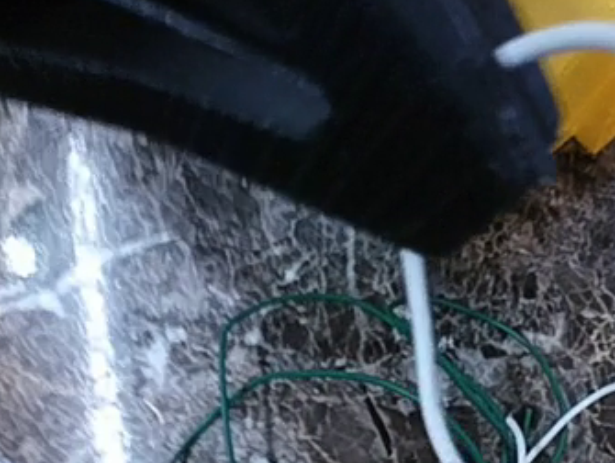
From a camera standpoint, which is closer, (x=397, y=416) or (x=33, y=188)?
(x=397, y=416)

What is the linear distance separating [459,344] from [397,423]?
2.8 centimetres

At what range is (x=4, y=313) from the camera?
19.4cm

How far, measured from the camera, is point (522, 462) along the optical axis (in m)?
0.156

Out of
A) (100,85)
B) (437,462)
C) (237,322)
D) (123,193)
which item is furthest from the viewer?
(123,193)

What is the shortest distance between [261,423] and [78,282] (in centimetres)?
7.5

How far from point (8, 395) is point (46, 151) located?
0.086 m

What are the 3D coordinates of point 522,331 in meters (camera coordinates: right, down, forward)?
(0.060, 0.029, 0.170)

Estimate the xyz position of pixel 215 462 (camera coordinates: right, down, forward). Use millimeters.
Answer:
(-27, 64, 169)

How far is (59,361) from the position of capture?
0.609 ft

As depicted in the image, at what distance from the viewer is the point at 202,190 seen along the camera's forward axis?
0.654 ft

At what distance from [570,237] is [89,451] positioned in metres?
0.158

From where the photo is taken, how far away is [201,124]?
0.056 metres

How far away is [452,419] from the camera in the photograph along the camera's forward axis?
163mm

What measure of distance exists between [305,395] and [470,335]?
0.162 ft

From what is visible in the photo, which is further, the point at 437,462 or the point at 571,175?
the point at 571,175

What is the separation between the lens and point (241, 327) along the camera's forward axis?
182mm

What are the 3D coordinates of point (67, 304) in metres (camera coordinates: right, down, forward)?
(-0.077, 0.023, 0.192)

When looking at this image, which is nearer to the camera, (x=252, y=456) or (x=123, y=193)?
(x=252, y=456)

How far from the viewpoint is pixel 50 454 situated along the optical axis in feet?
0.576

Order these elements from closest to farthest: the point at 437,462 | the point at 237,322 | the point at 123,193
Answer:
the point at 437,462
the point at 237,322
the point at 123,193

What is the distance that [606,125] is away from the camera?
0.544 ft
